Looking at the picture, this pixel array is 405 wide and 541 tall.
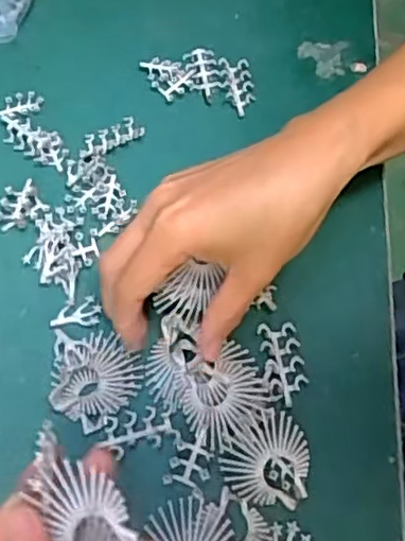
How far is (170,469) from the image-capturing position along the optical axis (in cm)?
33.0

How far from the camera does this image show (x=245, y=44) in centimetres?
42.9

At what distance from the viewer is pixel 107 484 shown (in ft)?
0.812

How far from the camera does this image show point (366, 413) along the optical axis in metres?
0.344

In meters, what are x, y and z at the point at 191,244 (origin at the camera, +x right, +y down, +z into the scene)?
(-0.005, -0.013, 0.299)

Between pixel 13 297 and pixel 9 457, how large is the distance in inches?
3.12

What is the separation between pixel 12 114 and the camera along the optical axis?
404 mm

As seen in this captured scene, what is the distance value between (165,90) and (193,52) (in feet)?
0.111

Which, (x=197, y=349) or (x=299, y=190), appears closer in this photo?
(x=299, y=190)

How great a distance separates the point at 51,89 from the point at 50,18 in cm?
6.3

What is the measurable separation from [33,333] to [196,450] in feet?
0.338

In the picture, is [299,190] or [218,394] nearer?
[299,190]

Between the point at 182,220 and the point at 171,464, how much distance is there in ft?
0.383

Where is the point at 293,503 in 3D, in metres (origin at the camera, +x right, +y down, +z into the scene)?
(0.041, 0.104, 0.327)

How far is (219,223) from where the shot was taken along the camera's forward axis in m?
0.298

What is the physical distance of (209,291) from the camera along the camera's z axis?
34.2 cm

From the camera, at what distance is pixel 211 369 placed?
34.3 centimetres

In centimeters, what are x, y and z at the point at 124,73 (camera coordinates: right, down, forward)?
(-5.1, -12.9, 42.1)

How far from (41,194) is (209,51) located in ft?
0.475

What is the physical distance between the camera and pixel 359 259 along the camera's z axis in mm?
385
